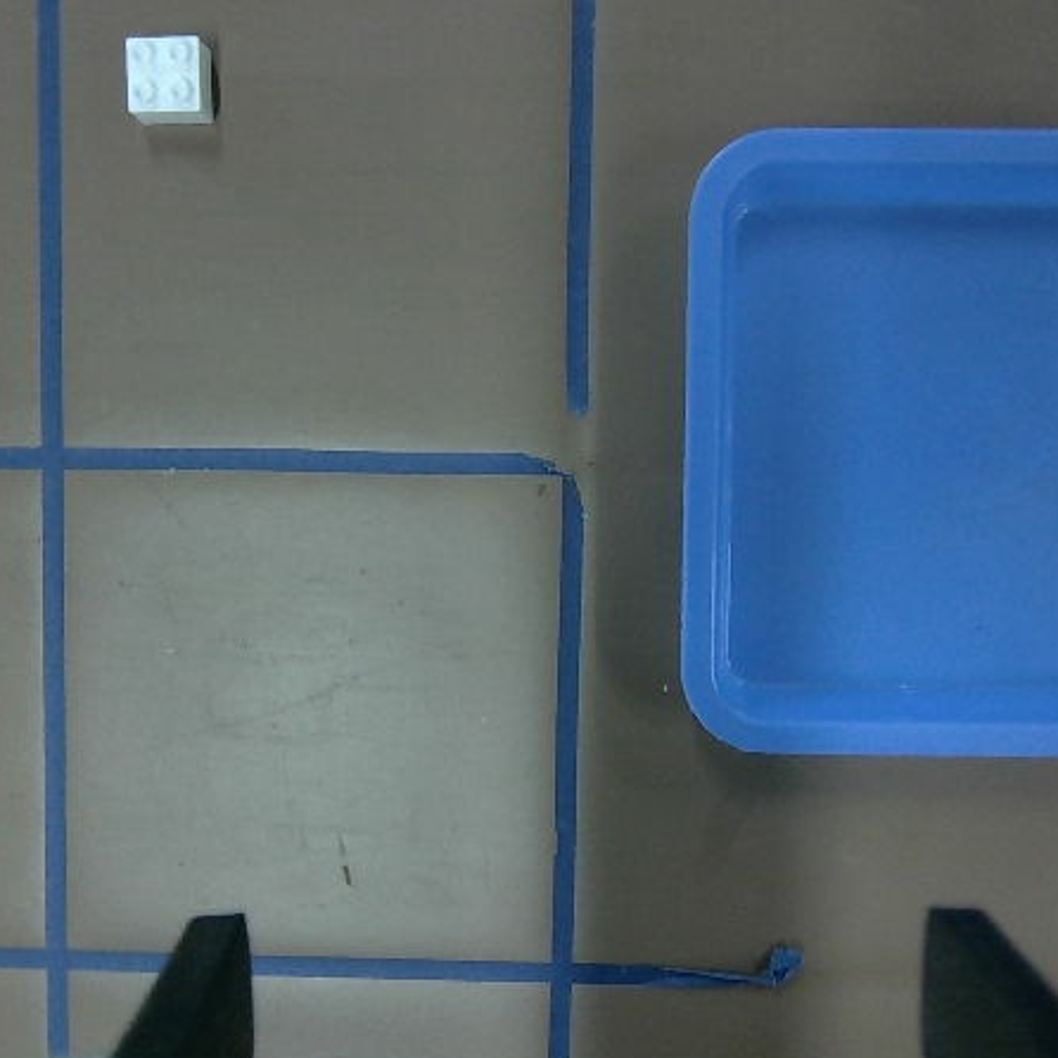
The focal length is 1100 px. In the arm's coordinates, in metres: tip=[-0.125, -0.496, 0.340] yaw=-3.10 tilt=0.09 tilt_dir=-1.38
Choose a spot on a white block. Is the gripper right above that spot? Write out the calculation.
White block: at (164, 67)
Going straight down, the gripper lands at: (550, 632)
Offset right in the image ≈ -0.164 m
Offset up in the image ≈ 0.253 m
Image right, in the arm's axes = (cos(yaw), sin(yaw)) = (cos(-3.10), sin(-3.10)) = (-0.999, -0.042)
Image up, in the arm's axes = (-sin(yaw), cos(yaw)) = (0.042, -0.999)
Move = offset right × image right + offset up × image up = -0.164 × (-0.999, -0.042) + 0.253 × (0.042, -0.999) = (0.174, -0.246) m
Target = tip + move = (-0.125, -0.496) + (0.174, -0.246) = (0.049, -0.742) m
Length of the move = √(0.174² + (-0.246)²) = 0.301 m
Lined up (within 0.02 m)? 0.301 ≥ 0.02, so no
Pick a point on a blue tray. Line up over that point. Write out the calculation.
Blue tray: at (971, 404)
Going straight down, the gripper lands at: (550, 632)
Offset right in the image ≈ 0.191 m
Offset up in the image ≈ 0.100 m
Image right, in the arm's axes = (cos(yaw), sin(yaw)) = (cos(-3.10), sin(-3.10)) = (-0.999, -0.042)
Image up, in the arm's axes = (-sin(yaw), cos(yaw)) = (0.042, -0.999)
Move = offset right × image right + offset up × image up = 0.191 × (-0.999, -0.042) + 0.100 × (0.042, -0.999) = (-0.187, -0.108) m
Target = tip + move = (-0.125, -0.496) + (-0.187, -0.108) = (-0.312, -0.604) m
Length of the move = √((-0.187)² + (-0.108)²) = 0.216 m
Lined up already (within 0.02 m)? 0.216 ≥ 0.02, so no
